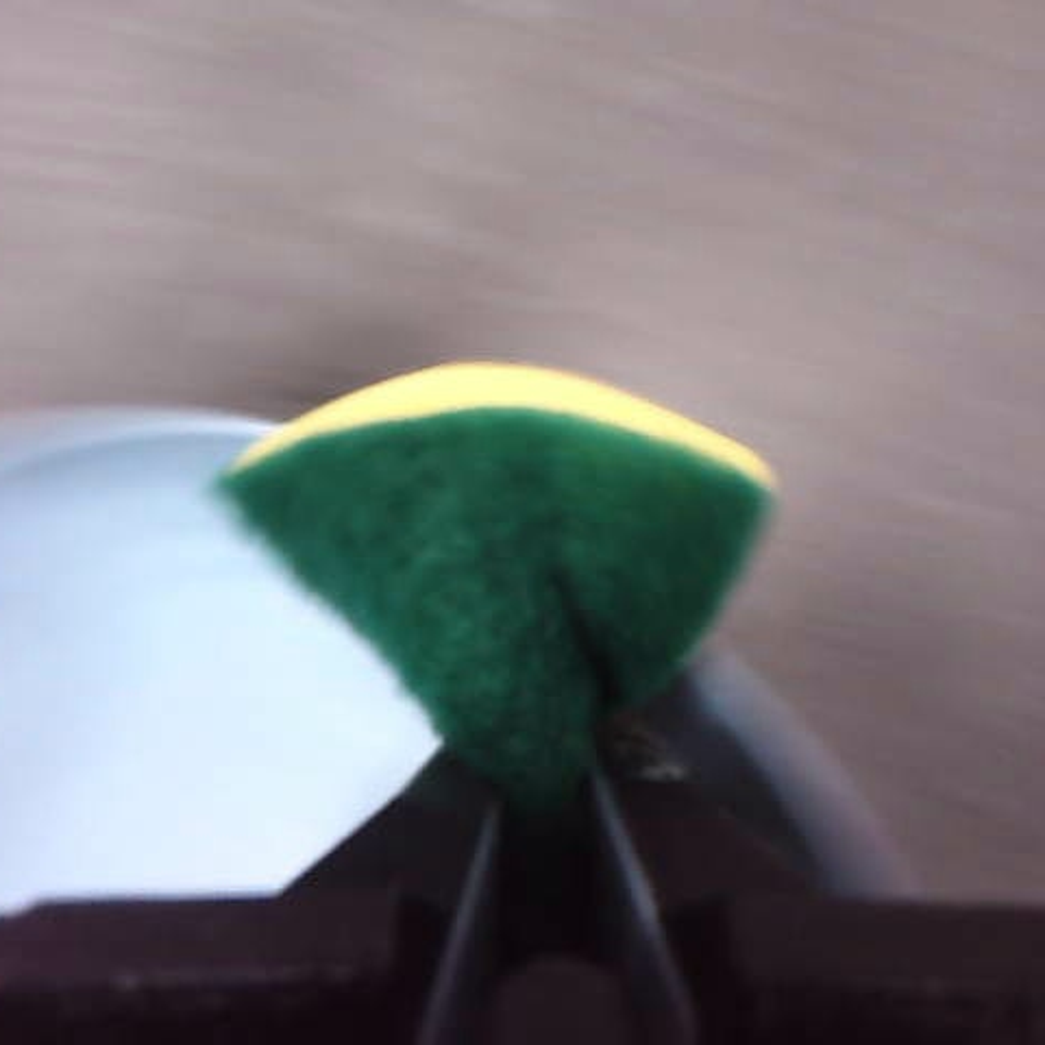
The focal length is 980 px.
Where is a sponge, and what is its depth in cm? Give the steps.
Position in the image: (534, 534)
Endpoints: (366, 387), (676, 668)
Size in pixels = sqrt((676 - 366)^2 + (668 - 387)^2) = 418 px
Real size: about 4.5 cm
Distance = focal length * real size / size in pixels = 980 * 4.5 / 418 = 10.6 cm
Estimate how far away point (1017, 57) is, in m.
0.435
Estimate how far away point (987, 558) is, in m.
0.331
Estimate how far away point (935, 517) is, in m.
0.339
